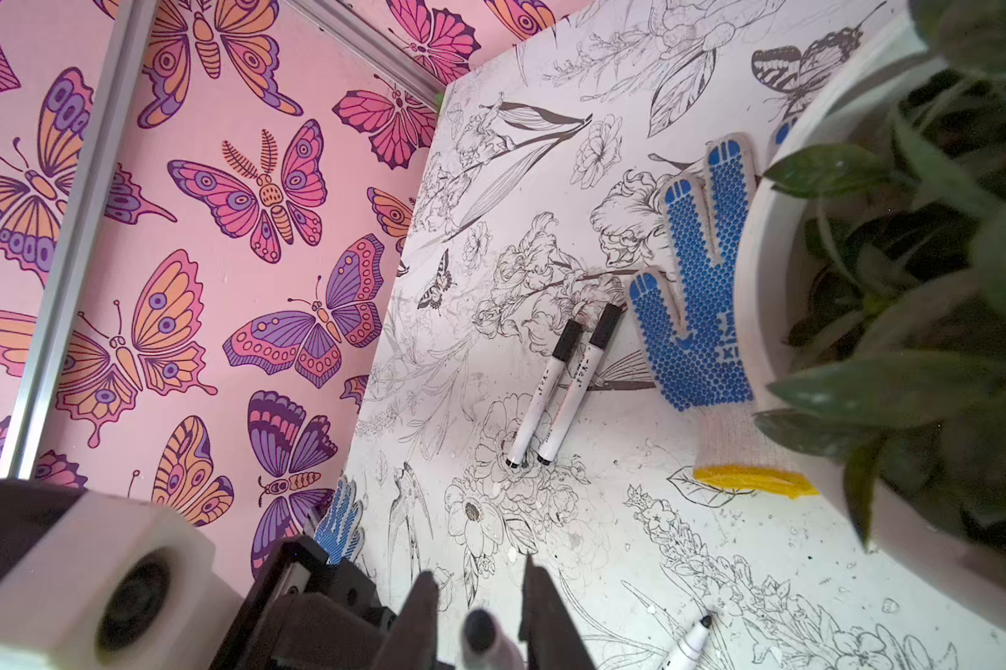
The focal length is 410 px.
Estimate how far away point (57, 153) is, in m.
0.489
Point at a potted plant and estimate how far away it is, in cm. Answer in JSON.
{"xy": [911, 222], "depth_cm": 10.5}
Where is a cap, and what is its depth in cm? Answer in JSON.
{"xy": [613, 312], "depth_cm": 32.9}
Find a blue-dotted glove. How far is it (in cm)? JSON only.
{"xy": [339, 533], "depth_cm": 62.9}
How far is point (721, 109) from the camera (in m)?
0.304
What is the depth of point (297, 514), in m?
0.739
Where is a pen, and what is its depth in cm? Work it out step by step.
Position in the image: (572, 329)
Edges: (511, 467), (576, 321)
Apparent size = sqrt((576 - 511)^2 + (467 - 321)^2) = 160 px
Actual size: about 13.6 cm
Depth = focal length * actual size / apparent size = 410 * 13.6 / 160 = 34.9 cm
